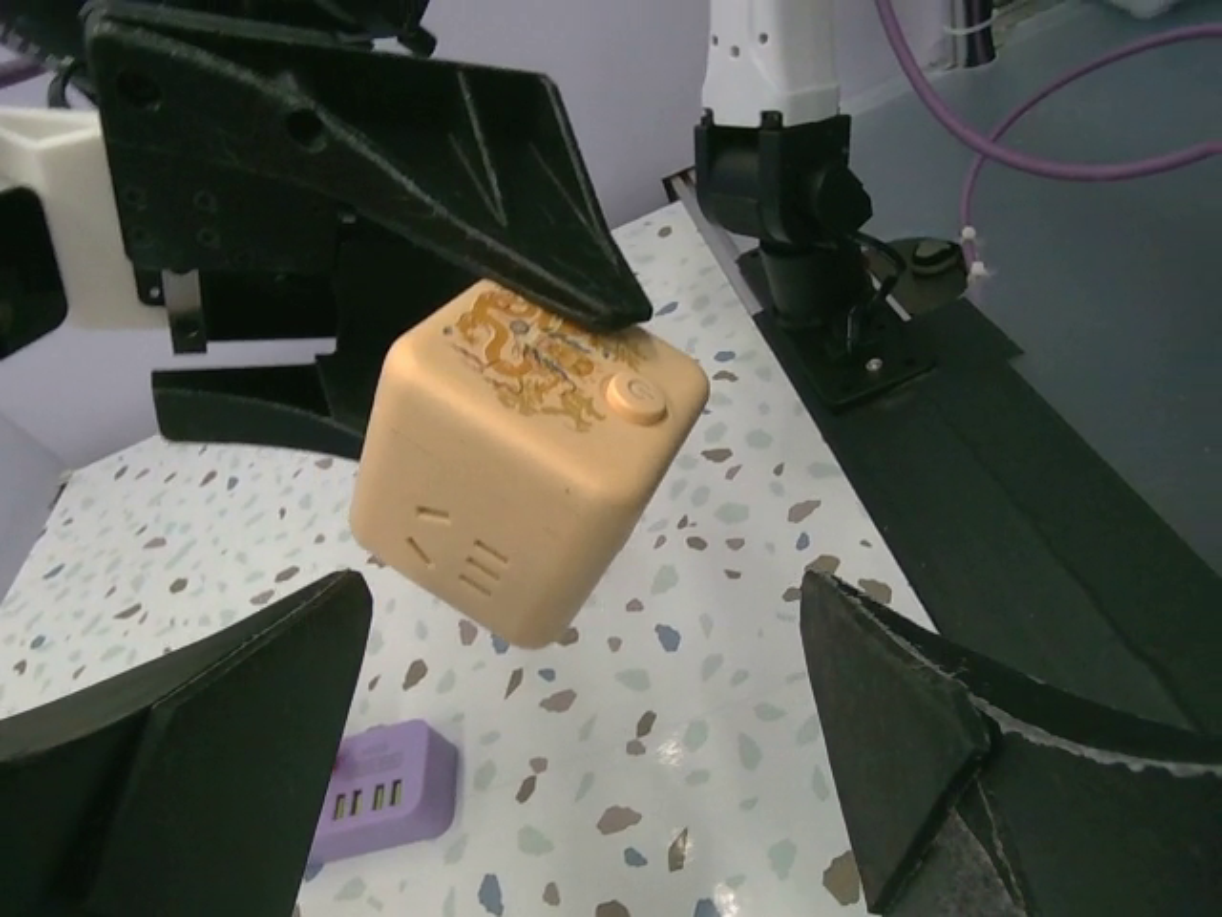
For this photo, is the beige cube plug at (x=524, y=438) or the purple power strip at (x=392, y=793) closer to the camera? Answer: the beige cube plug
What's the actual width across the beige cube plug at (x=524, y=438)? Answer: Probably around 5.5 centimeters.
